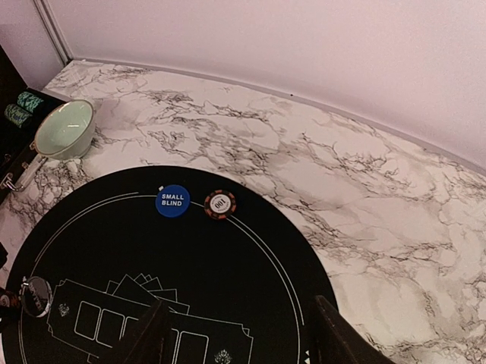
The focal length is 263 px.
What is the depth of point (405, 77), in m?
0.343
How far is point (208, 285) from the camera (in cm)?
29.3
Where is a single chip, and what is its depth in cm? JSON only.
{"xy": [220, 204], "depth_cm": 33.3}
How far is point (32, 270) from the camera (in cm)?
29.5
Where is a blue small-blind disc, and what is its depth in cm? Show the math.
Pixel: (172, 201)
Endpoints: (154, 201), (190, 201)
Apparent size = 190 - 154 = 36 px
Actual size ~ 5.0 cm
Distance = focal length * actual size / apparent size = 263 * 5.0 / 36 = 36.5 cm
